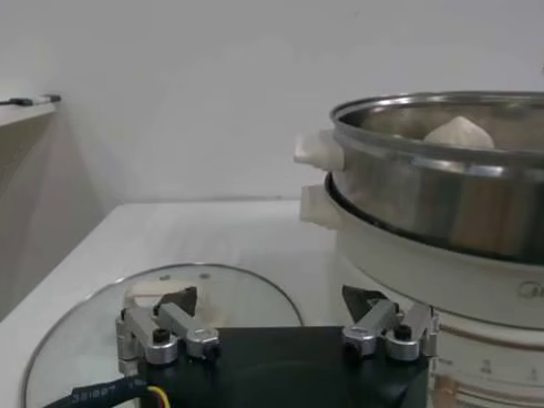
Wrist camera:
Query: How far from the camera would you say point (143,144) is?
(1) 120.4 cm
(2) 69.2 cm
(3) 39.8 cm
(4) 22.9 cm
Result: 2
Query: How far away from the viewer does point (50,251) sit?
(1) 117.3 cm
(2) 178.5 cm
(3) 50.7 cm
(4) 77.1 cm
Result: 4
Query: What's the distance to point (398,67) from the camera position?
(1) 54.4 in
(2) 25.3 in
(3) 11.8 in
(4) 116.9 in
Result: 2
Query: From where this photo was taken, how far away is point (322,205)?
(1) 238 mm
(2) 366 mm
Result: 2
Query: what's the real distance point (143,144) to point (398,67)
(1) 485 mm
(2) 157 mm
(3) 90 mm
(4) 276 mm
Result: 1
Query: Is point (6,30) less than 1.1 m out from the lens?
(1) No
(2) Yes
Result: 2
